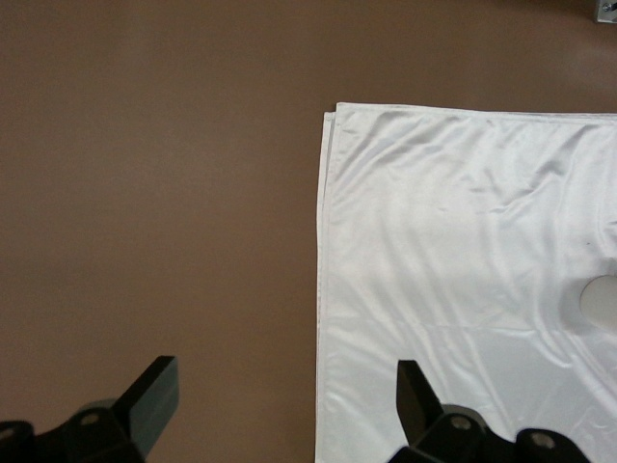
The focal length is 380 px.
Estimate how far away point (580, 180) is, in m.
0.592
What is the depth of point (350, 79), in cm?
56.9
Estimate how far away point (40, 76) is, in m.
0.559
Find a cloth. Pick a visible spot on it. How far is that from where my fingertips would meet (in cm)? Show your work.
Where the fingertips would meet: pixel (288, 376), depth ≈ 16.4 cm
Cloth: pixel (468, 222), depth ≈ 59.6 cm
Forward = object depth - fingertip depth = 59.6 - 16.4 = 43.2 cm
Right of the fingertips ≈ 26.1 cm
Down from the fingertips ≈ -8.3 cm
Total distance = √(forward² + right² + down²) = √(43.2² + 26.1² + (-8.3)²) = 51.2 cm
